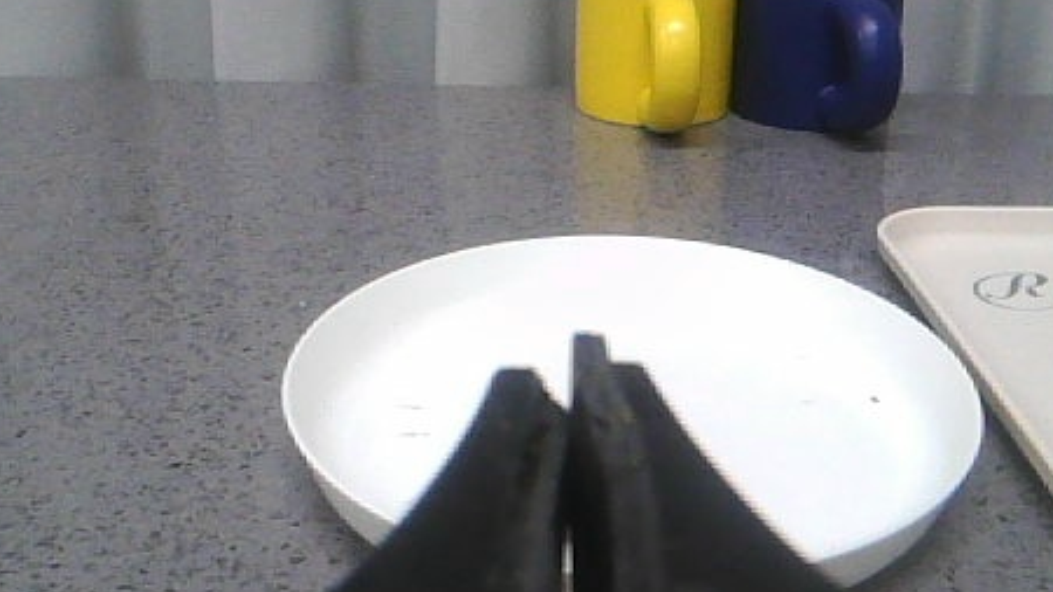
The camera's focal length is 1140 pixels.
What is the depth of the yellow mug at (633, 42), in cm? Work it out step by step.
Physical span ≈ 8.4 cm
Endpoints: (575, 40), (730, 46)
Apparent span = √((730 - 575)² + (46 - 40)²) = 155 px
Distance = focal length · physical span / apparent span = 1140 · 8.4 / 155 = 61.8 cm
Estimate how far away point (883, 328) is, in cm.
34.5
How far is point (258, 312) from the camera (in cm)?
39.3
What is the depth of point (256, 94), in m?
0.671
